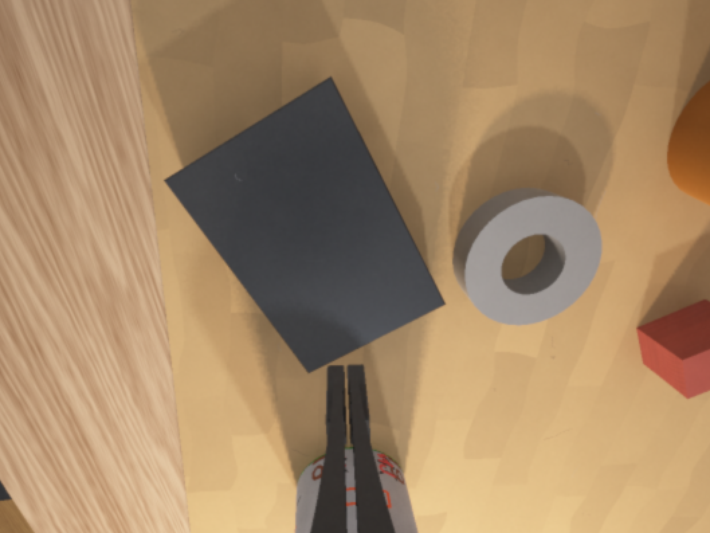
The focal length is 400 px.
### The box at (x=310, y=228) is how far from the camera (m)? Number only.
0.171

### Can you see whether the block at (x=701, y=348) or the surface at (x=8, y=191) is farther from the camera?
block at (x=701, y=348)

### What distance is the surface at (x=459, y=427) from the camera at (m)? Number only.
0.261

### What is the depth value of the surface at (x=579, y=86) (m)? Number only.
0.187

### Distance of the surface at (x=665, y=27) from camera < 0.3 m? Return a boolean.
True

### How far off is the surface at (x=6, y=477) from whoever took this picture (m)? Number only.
0.243

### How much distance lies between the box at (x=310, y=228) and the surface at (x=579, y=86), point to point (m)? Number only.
0.138

